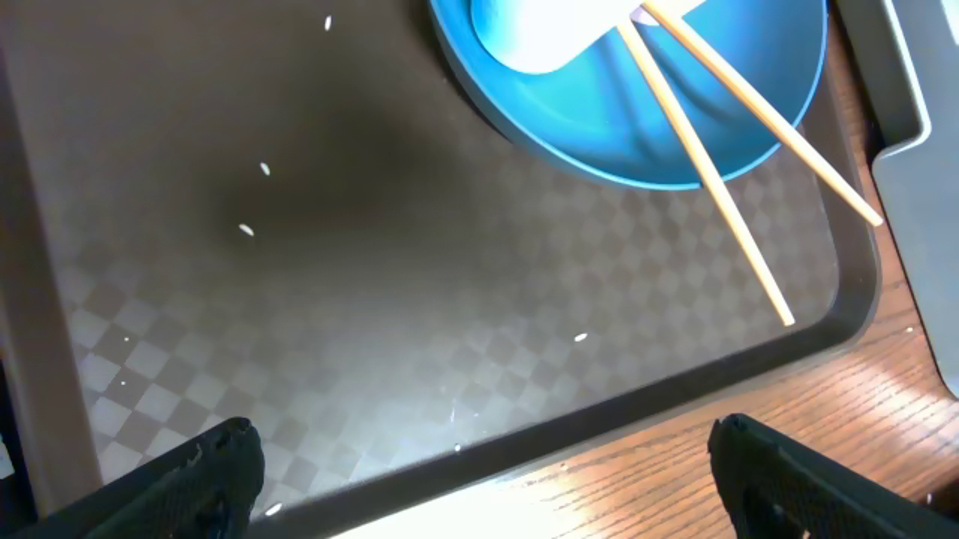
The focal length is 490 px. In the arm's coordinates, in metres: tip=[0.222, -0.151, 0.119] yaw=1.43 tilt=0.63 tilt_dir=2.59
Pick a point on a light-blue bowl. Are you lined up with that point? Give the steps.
Light-blue bowl: at (580, 113)
Spot straight below the gripper: (399, 377)
Offset right in the image ~ 0.087 m
Offset up in the image ~ 0.133 m
Image right, in the arm's axes = (cos(yaw), sin(yaw)) = (cos(1.43), sin(1.43)) = (0.140, 0.990)
Image up, in the arm's axes = (-sin(yaw), cos(yaw)) = (-0.990, 0.140)
Move = offset right * image right + offset up * image up = 0.087 * (0.140, 0.990) + 0.133 * (-0.990, 0.140) = (-0.119, 0.105) m
New position = tip + move = (0.222, -0.151) + (-0.119, 0.105) = (0.103, -0.046) m
Distance to move = sqrt((-0.119)**2 + 0.105**2) = 0.159 m
Lined up (within 0.02 m)? 0.159 >= 0.02, so no
